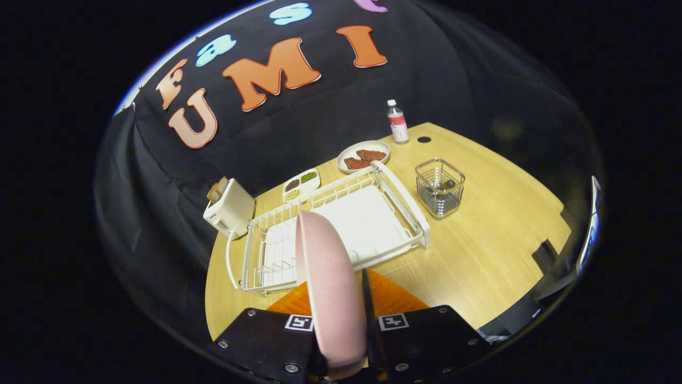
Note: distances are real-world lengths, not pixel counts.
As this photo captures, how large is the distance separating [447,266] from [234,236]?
0.617 meters

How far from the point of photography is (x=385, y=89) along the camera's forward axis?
58.8cm

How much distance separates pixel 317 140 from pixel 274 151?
0.194 m

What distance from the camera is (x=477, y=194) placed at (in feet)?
1.096

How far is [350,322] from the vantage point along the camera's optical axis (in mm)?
62

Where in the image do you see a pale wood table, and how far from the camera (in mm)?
(479,256), 225 mm

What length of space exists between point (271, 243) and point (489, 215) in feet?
1.799

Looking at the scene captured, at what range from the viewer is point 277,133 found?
0.637 m

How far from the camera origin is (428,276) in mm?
245

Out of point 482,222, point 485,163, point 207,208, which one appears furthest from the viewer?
point 207,208

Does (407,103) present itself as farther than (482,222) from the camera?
Yes

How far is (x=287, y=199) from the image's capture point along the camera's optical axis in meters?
0.582

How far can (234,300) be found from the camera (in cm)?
33.2

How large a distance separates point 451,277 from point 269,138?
784mm

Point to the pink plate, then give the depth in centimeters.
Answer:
[327, 282], 8.0 centimeters

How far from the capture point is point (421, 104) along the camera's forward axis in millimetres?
652

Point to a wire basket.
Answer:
(440, 186)

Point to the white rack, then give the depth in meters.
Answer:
[367, 224], 0.394 meters

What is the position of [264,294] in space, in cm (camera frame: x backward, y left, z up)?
(-31.0, 18.6, -24.8)

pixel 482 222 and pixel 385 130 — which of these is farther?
pixel 385 130

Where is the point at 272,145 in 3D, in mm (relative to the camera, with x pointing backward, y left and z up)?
(-669, 315, 261)
